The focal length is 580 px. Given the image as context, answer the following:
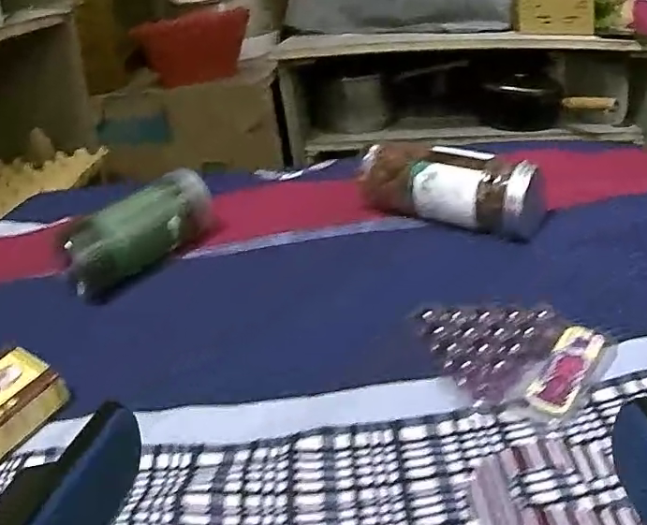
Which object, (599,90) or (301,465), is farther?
(599,90)

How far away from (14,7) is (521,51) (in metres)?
0.99

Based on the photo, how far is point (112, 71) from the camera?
43.08 inches

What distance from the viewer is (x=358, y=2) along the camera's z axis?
3.661 feet

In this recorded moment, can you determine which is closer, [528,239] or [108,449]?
[108,449]

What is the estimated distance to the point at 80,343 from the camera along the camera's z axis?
36.4 centimetres

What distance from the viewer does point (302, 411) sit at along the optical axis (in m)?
0.29

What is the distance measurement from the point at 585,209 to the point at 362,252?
18.4 cm

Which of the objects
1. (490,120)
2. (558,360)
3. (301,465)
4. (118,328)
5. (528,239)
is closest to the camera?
(301,465)

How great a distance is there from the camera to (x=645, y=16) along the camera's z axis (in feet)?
4.08

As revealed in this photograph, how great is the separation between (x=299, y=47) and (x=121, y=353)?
83.8cm

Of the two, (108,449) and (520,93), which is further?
(520,93)

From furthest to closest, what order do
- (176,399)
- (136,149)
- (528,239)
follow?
(136,149)
(528,239)
(176,399)

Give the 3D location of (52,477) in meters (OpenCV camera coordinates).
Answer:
(-0.045, 0.035, 0.083)

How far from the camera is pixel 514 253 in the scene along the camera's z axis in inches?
15.66

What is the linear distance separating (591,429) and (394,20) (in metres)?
1.01

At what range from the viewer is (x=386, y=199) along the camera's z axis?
0.47 m

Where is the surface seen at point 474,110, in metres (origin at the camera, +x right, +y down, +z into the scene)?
(0.313, -0.319, 1.158)

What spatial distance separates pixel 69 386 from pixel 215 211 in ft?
0.76

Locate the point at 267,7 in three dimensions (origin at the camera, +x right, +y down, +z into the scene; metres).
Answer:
(-0.133, -0.564, 1.200)

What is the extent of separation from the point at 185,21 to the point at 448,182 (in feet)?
2.48

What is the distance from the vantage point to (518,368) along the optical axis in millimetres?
280

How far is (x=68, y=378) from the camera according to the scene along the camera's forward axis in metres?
0.33
